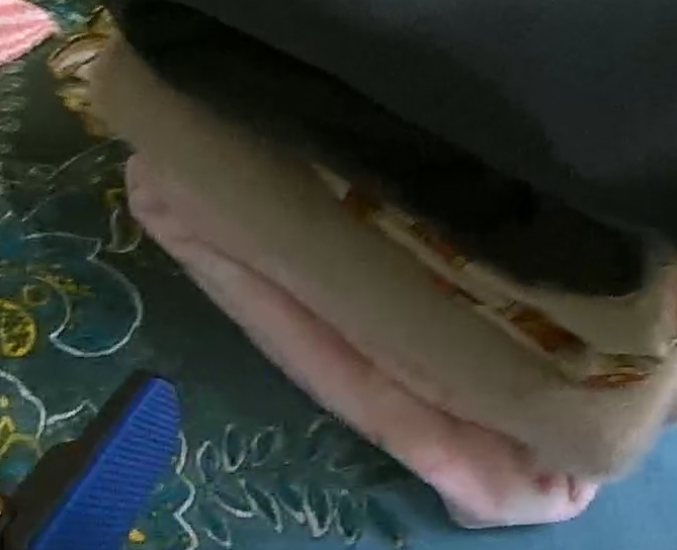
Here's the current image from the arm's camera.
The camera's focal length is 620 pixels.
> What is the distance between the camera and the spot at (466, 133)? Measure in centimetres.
roughly 15.2 cm
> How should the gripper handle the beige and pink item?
Grip it gently and lift it slowly, as it looks soft and could be crushed or creased.
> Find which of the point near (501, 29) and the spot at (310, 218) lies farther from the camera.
the spot at (310, 218)
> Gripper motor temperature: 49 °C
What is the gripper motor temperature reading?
The gripper motor temperature reads 49 °C.
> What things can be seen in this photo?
Dark shape, beige and pink item, patterned cloth, blue ridged gripper tip, pink striped item
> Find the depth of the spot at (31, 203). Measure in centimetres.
roughly 34.1 cm
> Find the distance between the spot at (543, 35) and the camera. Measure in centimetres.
roughly 13.2 cm
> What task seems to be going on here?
The gripper seems to be near a soft-looking item on a patterned surface, perhaps to pick it up or move it.
